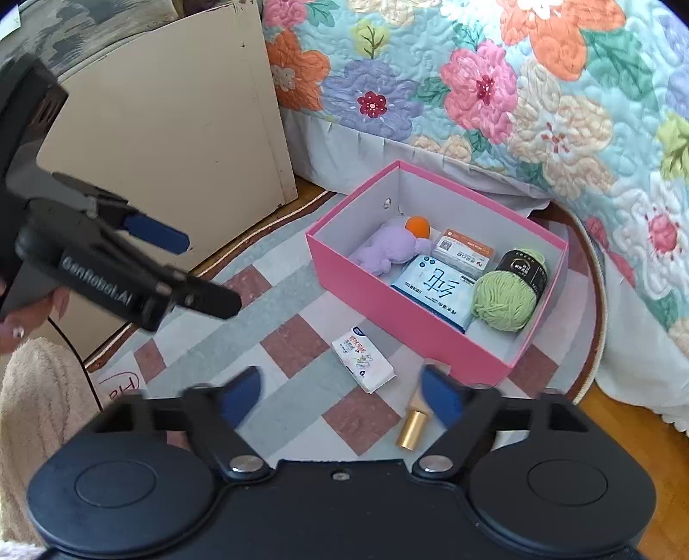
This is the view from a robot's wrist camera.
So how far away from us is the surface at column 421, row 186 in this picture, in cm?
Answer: around 45.9 centimetres
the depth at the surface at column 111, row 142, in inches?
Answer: around 11.5 inches
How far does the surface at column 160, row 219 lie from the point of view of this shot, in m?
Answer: around 0.415 metres
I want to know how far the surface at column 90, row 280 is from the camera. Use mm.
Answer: around 97 millimetres
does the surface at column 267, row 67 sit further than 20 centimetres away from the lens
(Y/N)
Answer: Y
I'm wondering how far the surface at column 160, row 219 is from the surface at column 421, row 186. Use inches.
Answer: around 15.7 inches
